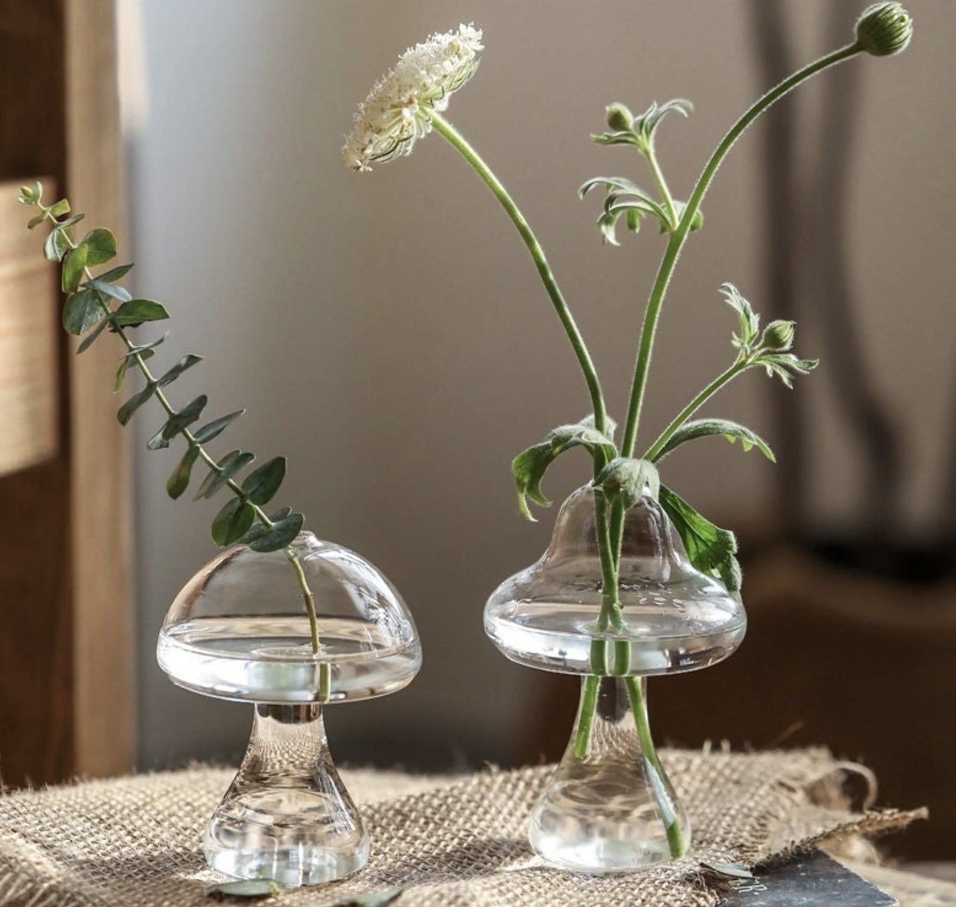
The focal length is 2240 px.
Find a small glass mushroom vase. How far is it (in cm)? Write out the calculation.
Pixel: (611, 706)
Edge pixels: (593, 491), (608, 870)
Size in the image = √((608 − 593)² + (870 − 491)²) = 379 px
Physical size ≈ 11.6 cm
Depth = focal length × physical size ÷ size in the image = 2240 × 11.6 ÷ 379 = 68.6 cm
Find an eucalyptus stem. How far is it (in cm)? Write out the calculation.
Pixel: (212, 465)
Edge pixels: (44, 205), (327, 698)
Size in the image = √((327 − 44)² + (698 − 205)²) = 568 px
Physical size ≈ 16.8 cm
Depth = focal length × physical size ÷ size in the image = 2240 × 16.8 ÷ 568 = 66.3 cm
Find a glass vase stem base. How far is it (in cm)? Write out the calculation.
Pixel: (610, 794)
Edge pixels: (602, 872), (616, 677)
Size in the image = √((616 − 602)² + (872 − 677)²) = 196 px
Physical size ≈ 6.1 cm
Depth = focal length × physical size ÷ size in the image = 2240 × 6.1 ÷ 196 = 69.7 cm
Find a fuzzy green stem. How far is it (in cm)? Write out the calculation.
Pixel: (685, 232)
Edge pixels: (622, 453), (854, 43)
Size in the image = √((854 − 622)² + (453 − 43)²) = 471 px
Physical size ≈ 14.3 cm
Depth = focal length × physical size ÷ size in the image = 2240 × 14.3 ÷ 471 = 68.0 cm
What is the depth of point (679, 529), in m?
0.700
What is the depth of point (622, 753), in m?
0.696
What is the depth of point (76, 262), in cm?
66.9
